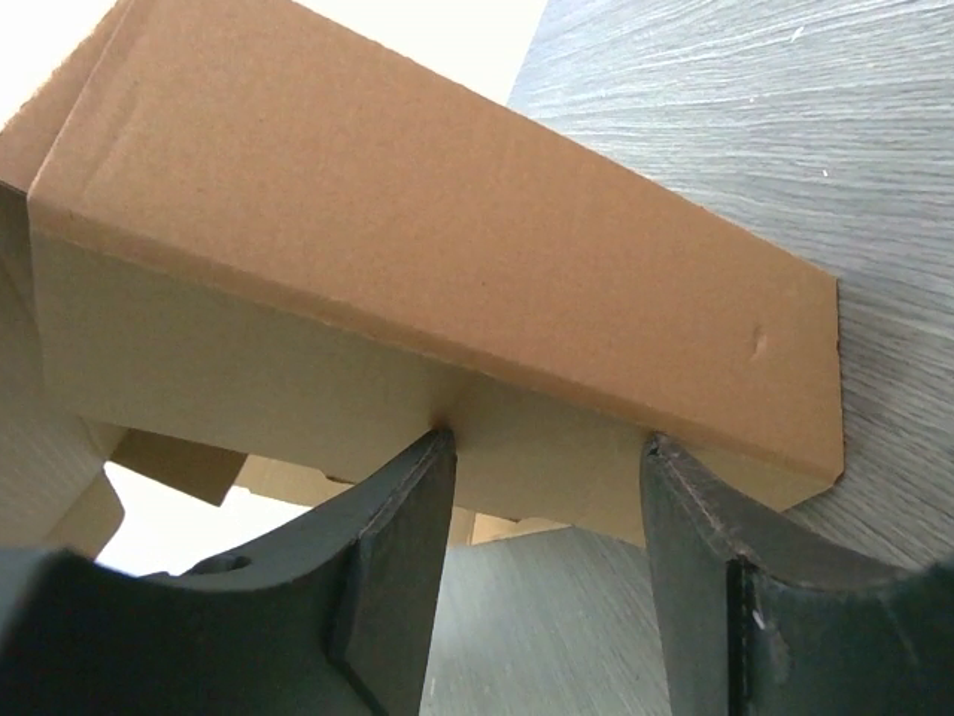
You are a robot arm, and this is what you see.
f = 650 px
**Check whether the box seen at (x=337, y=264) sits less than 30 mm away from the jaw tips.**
Nope.

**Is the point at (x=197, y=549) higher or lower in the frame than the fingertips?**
Lower.

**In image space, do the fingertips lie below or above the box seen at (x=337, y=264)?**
Below.

